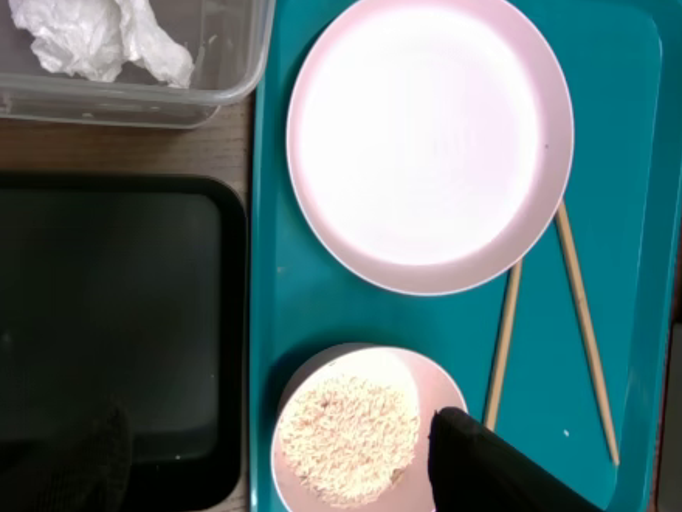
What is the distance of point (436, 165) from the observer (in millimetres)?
331

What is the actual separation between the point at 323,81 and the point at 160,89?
0.13m

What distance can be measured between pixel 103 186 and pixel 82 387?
0.390 feet

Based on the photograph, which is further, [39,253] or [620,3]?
[620,3]

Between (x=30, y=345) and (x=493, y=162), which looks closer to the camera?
(x=30, y=345)

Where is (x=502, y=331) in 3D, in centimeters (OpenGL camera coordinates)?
(11.0, -5.2, -36.1)

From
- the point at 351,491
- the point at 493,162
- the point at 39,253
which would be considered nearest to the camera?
the point at 39,253

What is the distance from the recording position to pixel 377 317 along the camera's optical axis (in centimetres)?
33.4

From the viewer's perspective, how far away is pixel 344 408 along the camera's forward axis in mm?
318

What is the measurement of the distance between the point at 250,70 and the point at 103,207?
0.444 ft

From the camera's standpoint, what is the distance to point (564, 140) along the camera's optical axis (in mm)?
338

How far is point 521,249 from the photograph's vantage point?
33.9 centimetres

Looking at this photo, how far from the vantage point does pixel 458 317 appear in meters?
0.35

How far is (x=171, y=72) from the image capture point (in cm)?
23.7

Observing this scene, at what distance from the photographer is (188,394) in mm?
303

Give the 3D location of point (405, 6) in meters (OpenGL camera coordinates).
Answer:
(0.038, 0.148, -0.304)

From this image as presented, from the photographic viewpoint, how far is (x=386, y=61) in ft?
1.02

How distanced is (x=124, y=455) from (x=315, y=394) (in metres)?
0.23

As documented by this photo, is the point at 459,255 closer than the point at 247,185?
No

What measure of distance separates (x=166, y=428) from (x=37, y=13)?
240 millimetres

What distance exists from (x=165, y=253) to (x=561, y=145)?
0.26 metres

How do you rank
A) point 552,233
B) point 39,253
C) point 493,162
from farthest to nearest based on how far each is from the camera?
1. point 552,233
2. point 493,162
3. point 39,253

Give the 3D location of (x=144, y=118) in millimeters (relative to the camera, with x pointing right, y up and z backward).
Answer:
(-110, 77, -272)
